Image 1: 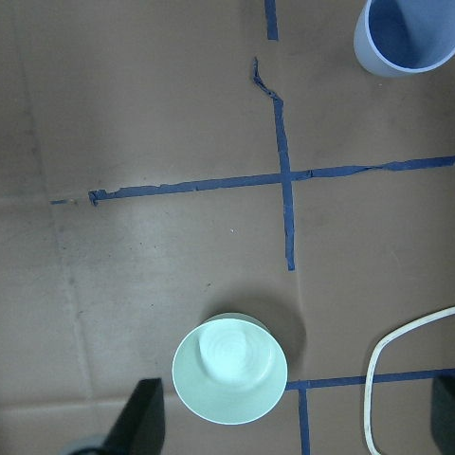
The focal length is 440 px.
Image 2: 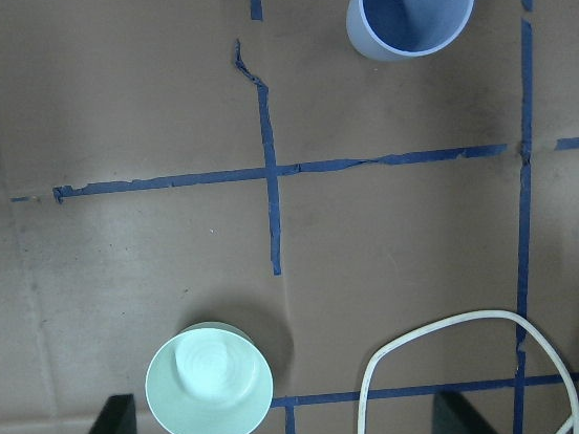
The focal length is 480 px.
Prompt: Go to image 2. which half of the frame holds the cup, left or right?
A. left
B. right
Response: B.

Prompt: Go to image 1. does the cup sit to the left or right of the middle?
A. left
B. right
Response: B.

